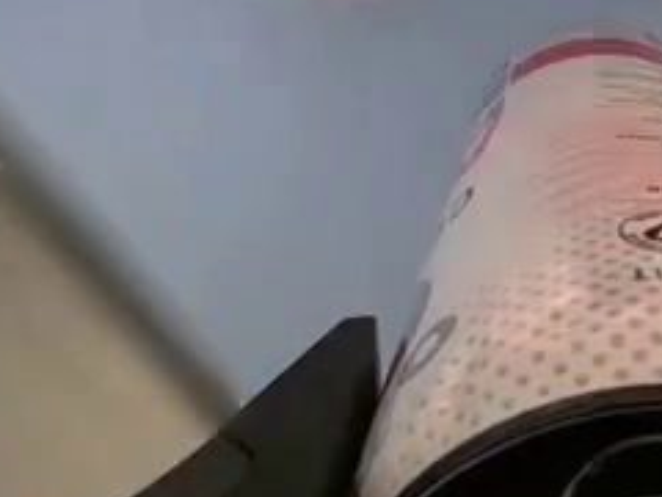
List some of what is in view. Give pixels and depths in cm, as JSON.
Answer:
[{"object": "slim can", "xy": [638, 329], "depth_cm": 6.6}]

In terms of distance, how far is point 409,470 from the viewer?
0.219 ft

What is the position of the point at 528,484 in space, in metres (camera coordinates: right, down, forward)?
(0.015, 0.018, 0.067)

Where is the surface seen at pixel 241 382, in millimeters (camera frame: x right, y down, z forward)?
(-27, 45, 316)

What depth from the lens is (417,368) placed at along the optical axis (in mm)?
80

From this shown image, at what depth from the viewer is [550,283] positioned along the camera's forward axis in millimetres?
77

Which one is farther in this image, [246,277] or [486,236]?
[246,277]

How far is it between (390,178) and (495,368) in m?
0.207

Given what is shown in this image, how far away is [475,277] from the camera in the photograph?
0.285 feet

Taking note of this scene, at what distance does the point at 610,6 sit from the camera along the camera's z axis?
9.40 inches

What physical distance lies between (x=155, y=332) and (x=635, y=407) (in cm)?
26.7

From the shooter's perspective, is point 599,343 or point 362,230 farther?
point 362,230

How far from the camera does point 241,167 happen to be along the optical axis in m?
0.286

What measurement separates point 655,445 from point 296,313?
24.0cm

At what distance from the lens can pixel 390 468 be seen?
0.070m

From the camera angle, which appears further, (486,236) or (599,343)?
(486,236)

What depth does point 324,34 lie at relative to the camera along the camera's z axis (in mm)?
263

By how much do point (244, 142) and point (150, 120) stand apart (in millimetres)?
28
